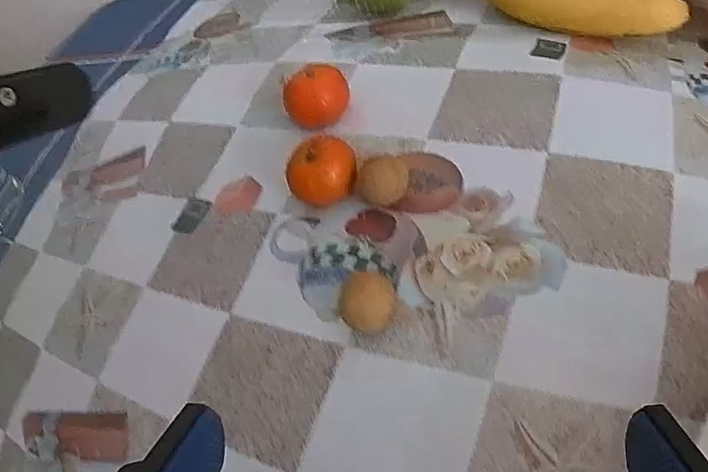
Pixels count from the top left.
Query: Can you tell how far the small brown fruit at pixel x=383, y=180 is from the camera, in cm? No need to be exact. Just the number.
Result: 24
